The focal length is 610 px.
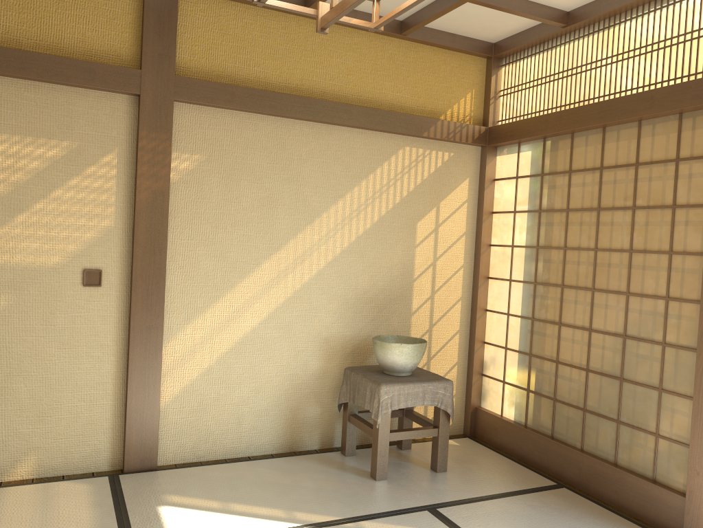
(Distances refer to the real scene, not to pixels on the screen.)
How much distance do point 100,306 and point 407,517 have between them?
2.11 metres

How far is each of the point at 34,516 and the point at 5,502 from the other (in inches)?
10.4

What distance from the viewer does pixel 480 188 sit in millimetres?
4662

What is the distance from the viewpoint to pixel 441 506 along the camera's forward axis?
3375mm

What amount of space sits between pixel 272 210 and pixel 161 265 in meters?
0.80

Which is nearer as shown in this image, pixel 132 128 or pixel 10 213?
pixel 10 213

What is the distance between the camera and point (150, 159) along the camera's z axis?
3570mm

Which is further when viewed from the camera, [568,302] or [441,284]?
[441,284]

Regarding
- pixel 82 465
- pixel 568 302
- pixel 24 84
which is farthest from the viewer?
pixel 568 302

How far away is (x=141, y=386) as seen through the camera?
11.9 ft

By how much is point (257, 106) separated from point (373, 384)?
188 centimetres

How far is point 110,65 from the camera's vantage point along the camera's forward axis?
3.45 m

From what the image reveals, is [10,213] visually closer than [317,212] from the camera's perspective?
Yes

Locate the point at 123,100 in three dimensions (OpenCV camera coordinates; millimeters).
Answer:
(-1332, -954, 3563)

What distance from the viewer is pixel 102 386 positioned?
3598 millimetres

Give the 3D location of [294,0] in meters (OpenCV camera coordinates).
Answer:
(-0.36, -1.69, 3.90)

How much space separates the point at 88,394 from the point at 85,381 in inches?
3.3

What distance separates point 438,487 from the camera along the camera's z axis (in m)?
3.64

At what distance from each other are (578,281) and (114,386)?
2.94m

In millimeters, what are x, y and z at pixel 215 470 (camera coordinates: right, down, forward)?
(-830, 1256, 3706)

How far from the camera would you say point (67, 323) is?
11.5 feet

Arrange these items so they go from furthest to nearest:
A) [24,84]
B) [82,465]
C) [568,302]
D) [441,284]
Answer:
[441,284] → [568,302] → [82,465] → [24,84]

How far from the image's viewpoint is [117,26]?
11.6ft
